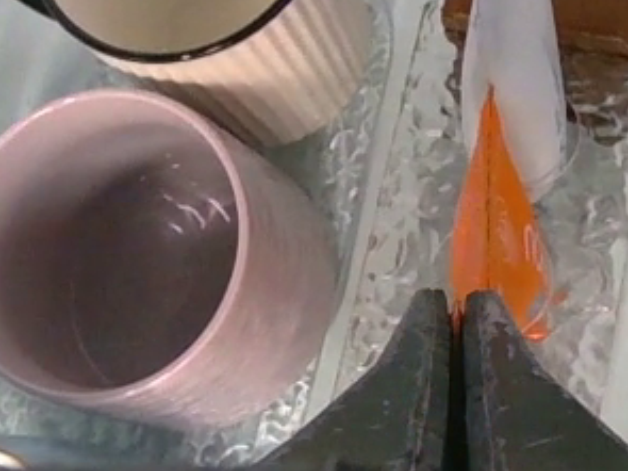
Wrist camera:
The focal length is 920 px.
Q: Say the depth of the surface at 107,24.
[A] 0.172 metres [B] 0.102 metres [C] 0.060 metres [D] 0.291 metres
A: D
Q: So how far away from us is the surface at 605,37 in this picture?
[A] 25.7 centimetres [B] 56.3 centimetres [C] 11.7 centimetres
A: A
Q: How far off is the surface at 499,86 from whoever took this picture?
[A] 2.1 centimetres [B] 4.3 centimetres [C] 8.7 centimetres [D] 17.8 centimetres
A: D
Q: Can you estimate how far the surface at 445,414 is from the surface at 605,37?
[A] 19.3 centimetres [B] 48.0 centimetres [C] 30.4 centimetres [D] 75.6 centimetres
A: A
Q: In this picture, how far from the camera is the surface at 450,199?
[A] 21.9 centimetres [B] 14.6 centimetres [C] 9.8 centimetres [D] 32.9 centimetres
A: D
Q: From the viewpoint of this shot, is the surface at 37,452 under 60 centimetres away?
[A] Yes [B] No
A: A
